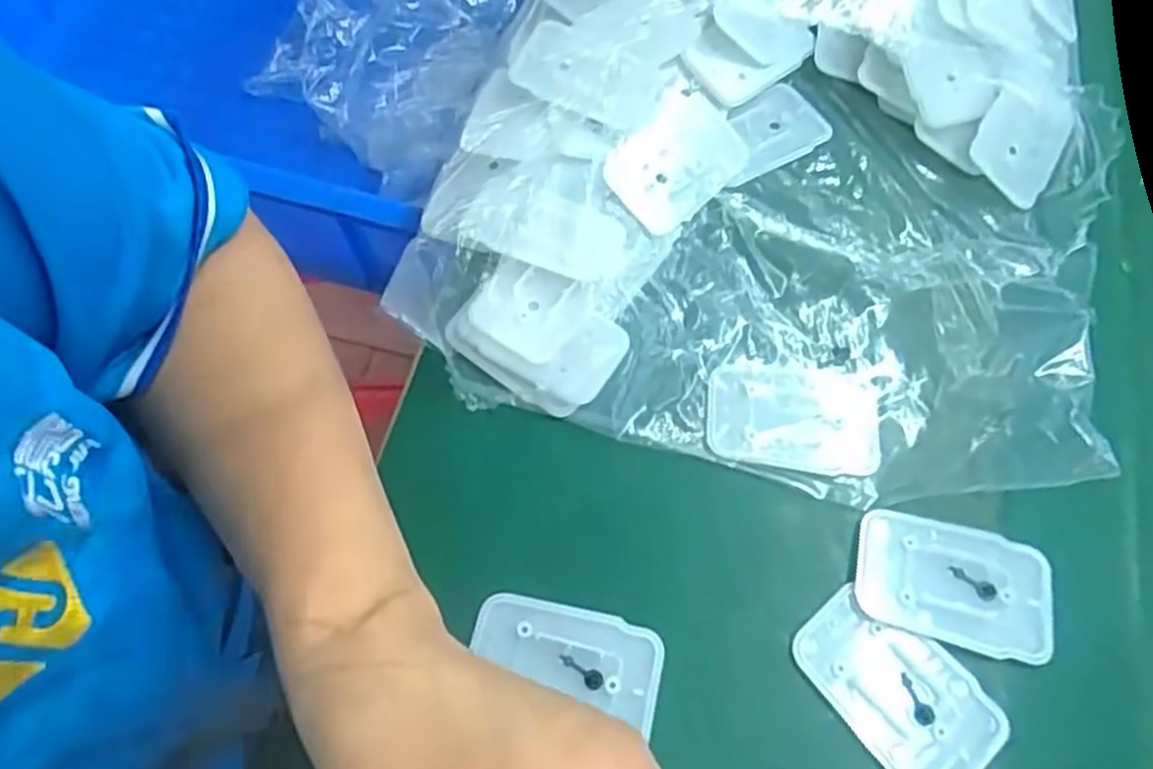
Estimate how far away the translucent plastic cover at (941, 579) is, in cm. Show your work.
Edge pixels: (856, 562), (1054, 612)
Real size ≈ 7.7 cm
Size in the image = √((1054 - 856)² + (612 - 562)²) = 204 px
Focal length ≈ 790 px
Depth = focal length · real size / size in the image = 790 · 7.7 / 204 = 29.8 cm
